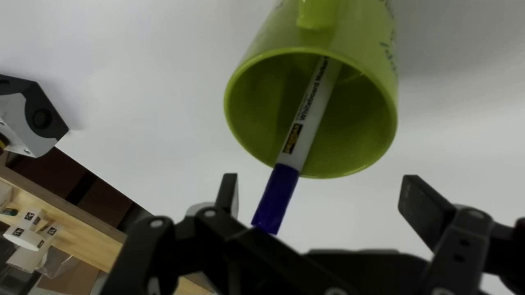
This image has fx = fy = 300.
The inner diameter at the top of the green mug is 0.080m.
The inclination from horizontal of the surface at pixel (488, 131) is 0°.
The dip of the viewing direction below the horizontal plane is 39°.
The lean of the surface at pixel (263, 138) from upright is 0°.
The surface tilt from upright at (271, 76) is 3°.
